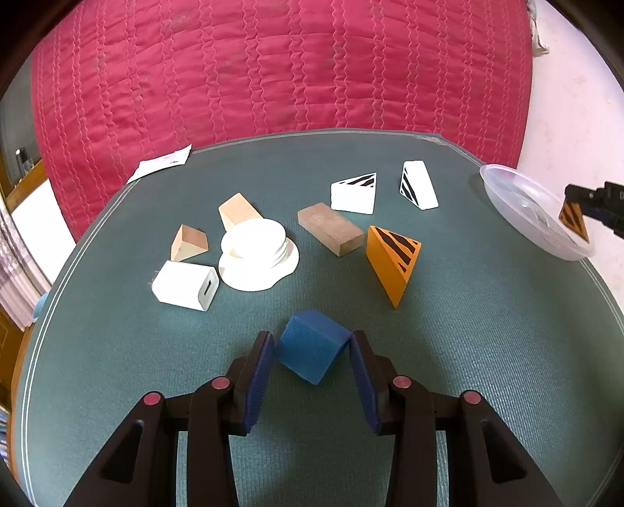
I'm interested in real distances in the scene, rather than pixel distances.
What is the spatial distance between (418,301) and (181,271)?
17.2 centimetres

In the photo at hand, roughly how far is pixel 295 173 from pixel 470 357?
29.7 centimetres

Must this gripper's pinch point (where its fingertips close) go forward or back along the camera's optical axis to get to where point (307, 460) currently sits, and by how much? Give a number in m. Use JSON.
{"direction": "back", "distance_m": 0.036}

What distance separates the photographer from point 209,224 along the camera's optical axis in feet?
0.77

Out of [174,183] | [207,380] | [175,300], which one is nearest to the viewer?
[207,380]

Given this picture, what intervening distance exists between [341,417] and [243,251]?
12.6 centimetres

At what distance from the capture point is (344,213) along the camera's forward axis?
0.24m

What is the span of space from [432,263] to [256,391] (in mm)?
170

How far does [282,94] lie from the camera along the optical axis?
444 mm

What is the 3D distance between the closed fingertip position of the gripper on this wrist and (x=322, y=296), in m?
0.04

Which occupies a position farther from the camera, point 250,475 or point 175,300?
point 175,300

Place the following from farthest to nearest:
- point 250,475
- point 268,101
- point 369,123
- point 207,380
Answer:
1. point 369,123
2. point 268,101
3. point 207,380
4. point 250,475

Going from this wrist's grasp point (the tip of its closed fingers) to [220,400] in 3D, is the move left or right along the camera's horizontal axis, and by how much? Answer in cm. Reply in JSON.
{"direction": "left", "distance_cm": 3.0}

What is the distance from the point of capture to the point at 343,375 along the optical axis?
0.419ft

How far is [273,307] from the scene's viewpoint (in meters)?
0.16

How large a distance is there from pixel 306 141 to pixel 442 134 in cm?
45.2

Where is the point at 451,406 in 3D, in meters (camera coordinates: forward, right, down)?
(0.064, 0.047, 0.045)

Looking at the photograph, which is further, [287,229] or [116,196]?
[116,196]

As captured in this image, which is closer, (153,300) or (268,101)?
(153,300)

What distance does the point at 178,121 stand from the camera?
424mm

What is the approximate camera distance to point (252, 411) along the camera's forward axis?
6.9cm

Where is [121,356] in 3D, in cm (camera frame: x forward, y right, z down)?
(13.0, -14.5, 6.1)

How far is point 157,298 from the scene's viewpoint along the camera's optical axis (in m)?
0.17

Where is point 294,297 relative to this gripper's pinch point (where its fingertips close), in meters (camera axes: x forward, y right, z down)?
(0.036, -0.014, -0.019)

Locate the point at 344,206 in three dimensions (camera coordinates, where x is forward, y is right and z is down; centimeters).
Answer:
(23.3, 2.9, -6.9)

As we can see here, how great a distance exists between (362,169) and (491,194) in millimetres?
186

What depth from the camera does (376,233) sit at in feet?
0.55
